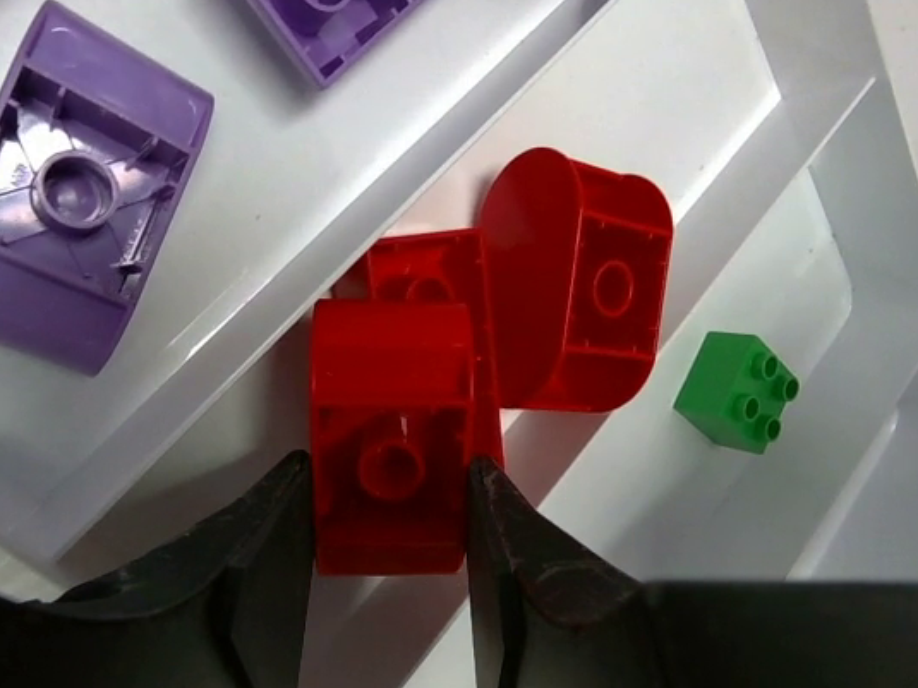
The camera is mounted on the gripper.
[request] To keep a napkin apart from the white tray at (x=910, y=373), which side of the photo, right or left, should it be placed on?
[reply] left
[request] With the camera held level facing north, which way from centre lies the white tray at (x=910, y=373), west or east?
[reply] east
